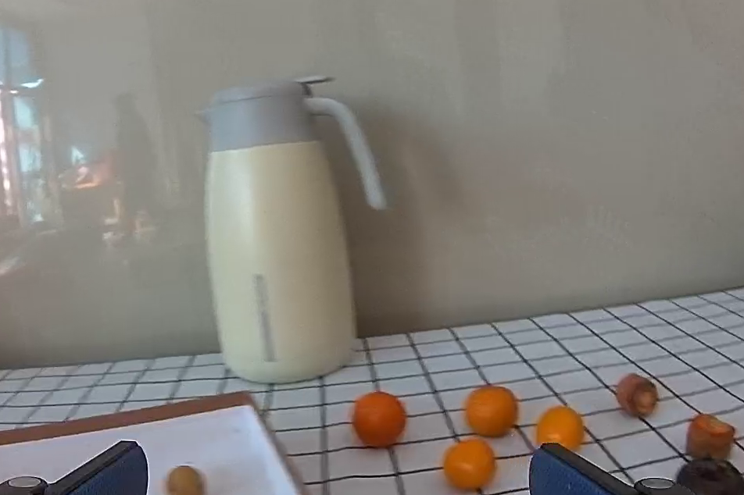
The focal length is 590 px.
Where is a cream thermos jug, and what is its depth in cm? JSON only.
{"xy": [277, 255], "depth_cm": 51.3}
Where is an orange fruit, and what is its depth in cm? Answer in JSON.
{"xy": [490, 410], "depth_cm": 39.6}
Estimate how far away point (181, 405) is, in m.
0.406
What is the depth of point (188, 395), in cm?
53.7
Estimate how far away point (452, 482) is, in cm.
35.8
